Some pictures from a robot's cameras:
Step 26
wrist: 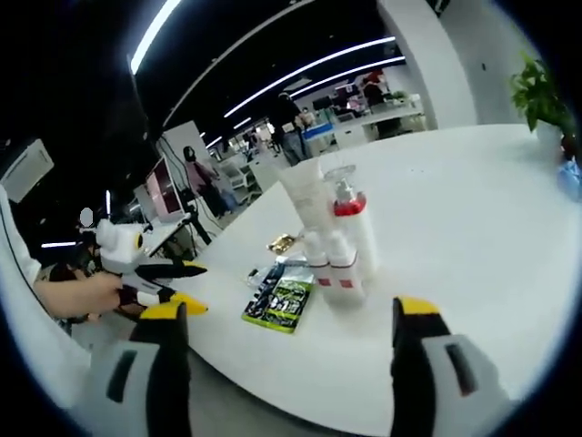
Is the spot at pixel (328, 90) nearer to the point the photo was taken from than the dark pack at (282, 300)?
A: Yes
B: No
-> B
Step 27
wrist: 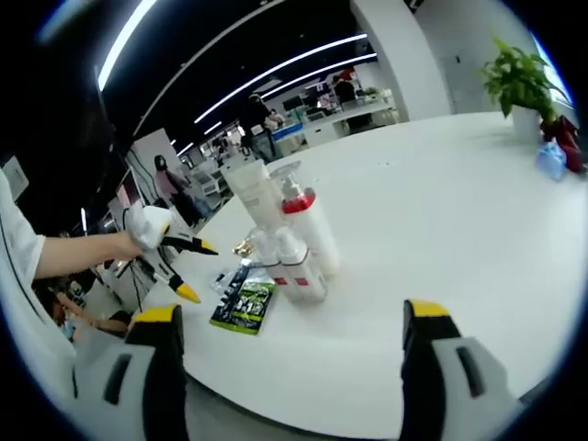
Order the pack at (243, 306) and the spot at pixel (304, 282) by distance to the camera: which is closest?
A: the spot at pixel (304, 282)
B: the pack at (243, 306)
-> A
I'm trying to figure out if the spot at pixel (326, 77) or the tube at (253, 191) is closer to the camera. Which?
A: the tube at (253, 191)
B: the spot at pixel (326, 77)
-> A
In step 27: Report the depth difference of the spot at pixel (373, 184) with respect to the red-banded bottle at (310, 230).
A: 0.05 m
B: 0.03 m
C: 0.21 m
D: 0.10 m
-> C
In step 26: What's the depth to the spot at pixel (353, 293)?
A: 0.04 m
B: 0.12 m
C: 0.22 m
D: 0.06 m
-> C
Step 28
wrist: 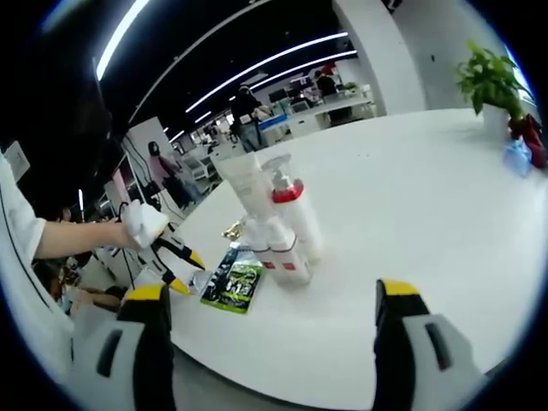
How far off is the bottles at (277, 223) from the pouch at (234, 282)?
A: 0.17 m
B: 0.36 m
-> A
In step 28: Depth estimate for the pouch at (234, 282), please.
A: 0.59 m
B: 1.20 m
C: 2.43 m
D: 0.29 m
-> D
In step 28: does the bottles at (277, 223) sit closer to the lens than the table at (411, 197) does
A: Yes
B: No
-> A
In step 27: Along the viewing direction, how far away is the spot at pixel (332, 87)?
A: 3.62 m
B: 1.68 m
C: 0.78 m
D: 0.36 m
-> A
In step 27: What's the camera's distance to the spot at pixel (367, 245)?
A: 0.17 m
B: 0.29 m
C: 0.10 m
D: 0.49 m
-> B
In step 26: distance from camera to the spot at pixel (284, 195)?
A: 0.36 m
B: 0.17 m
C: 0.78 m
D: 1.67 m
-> C
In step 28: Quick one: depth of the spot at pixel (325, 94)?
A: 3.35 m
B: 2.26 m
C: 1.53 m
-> A
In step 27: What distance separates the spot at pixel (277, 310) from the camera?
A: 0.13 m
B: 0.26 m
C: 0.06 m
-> B
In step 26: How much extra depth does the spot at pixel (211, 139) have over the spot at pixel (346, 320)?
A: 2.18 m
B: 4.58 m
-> B
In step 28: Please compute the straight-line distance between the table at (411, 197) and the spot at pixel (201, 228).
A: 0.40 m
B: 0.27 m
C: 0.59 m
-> C
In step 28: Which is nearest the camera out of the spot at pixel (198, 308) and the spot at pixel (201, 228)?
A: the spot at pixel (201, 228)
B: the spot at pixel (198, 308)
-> B
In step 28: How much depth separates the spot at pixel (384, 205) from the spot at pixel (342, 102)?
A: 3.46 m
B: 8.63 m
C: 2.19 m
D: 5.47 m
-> C
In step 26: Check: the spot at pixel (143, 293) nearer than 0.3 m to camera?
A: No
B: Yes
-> B
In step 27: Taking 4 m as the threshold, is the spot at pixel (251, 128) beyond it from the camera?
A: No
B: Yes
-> A
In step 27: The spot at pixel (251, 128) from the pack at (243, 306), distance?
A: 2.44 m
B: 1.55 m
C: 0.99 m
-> A
